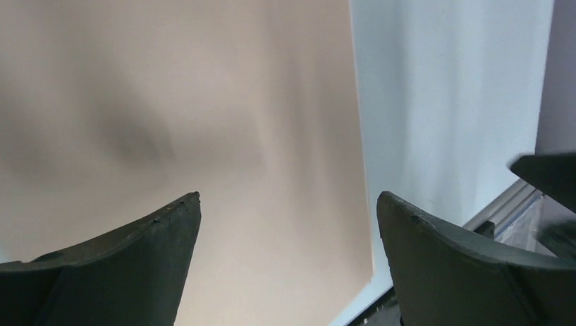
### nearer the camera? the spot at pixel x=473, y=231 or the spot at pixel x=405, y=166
the spot at pixel x=405, y=166

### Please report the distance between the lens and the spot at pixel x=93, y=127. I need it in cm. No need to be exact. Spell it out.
sixteen centimetres

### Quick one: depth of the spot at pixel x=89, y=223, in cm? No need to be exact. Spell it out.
seventeen centimetres

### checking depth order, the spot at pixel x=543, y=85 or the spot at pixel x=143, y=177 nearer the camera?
the spot at pixel x=143, y=177

